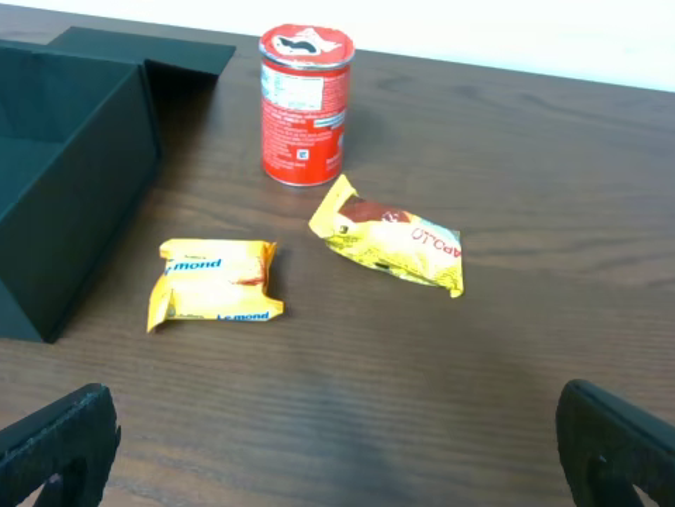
Tell me which of the spot at pixel [620, 368] and the spot at pixel [276, 113] is more distant from the lens.
(A) the spot at pixel [276, 113] (B) the spot at pixel [620, 368]
A
How far is the spot at pixel [522, 89] to the spot at pixel [294, 58]?
(A) 344 millimeters (B) 125 millimeters (C) 75 millimeters (D) 207 millimeters
A
I'd like the distance from the camera to the spot at pixel [522, 89].
(A) 817 millimeters (B) 535 millimeters
B
what is distance of the spot at pixel [89, 400] to the camera
(A) 88 millimeters (B) 191 millimeters
A
How far does the camera sit from the spot at pixel [667, 318]?
(A) 615 millimeters (B) 306 millimeters (C) 76 millimeters (D) 152 millimeters
B
which one closer to camera, the spot at pixel [294, 58] or the spot at pixel [477, 216]?
(A) the spot at pixel [477, 216] (B) the spot at pixel [294, 58]
B
How far from the spot at pixel [89, 400] is the spot at pixel [276, 113]?
(A) 274 millimeters (B) 444 millimeters (C) 720 millimeters
A
